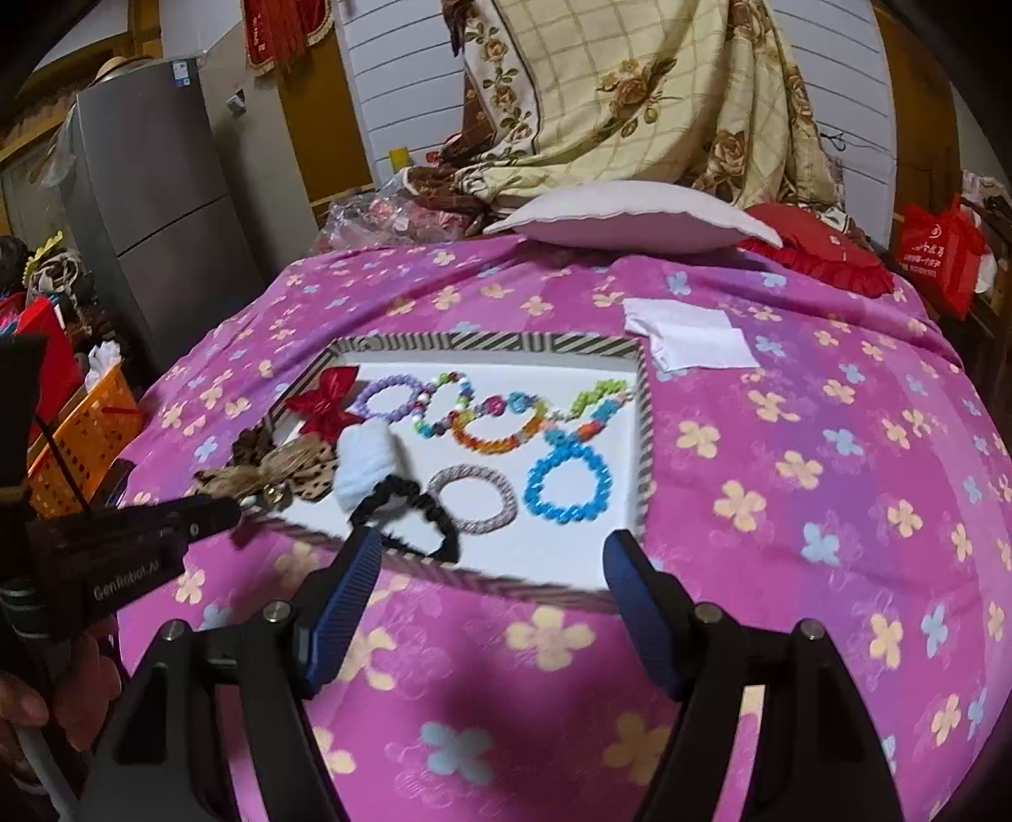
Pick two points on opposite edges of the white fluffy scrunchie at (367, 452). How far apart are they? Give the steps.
Actual size ≈ 5.3 cm
Edges: (333, 483), (391, 434)
Apparent size = sqrt((391 - 333)^2 + (483 - 434)^2) = 76 px
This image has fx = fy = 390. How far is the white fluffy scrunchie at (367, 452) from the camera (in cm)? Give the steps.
Distance = focal length * actual size / apparent size = 390 * 5.3 / 76 = 27.2 cm
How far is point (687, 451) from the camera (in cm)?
26.4
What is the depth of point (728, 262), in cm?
48.4
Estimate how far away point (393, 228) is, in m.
0.915
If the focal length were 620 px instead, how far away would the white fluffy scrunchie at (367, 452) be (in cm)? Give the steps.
Distance = focal length * actual size / apparent size = 620 * 5.3 / 76 = 43.2 cm
